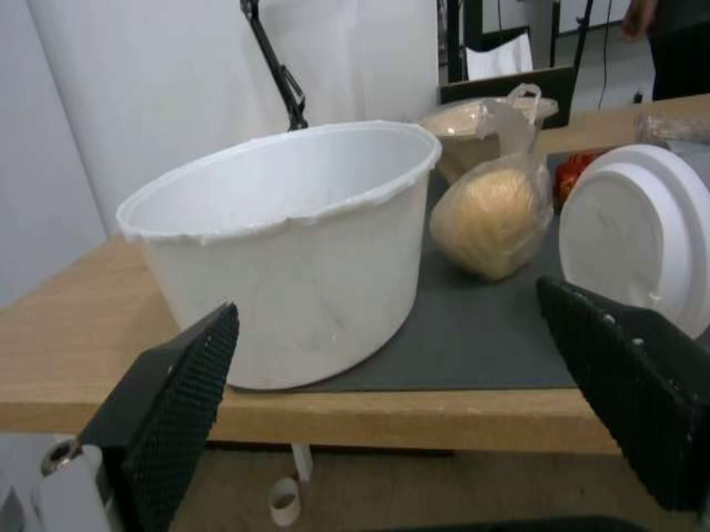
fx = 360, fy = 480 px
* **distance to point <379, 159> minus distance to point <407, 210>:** 131 millimeters
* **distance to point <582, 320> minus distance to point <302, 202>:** -289 millimeters
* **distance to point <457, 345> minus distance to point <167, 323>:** -100 millimeters
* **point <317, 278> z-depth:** 196 millimeters
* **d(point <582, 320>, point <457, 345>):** 146 millimeters
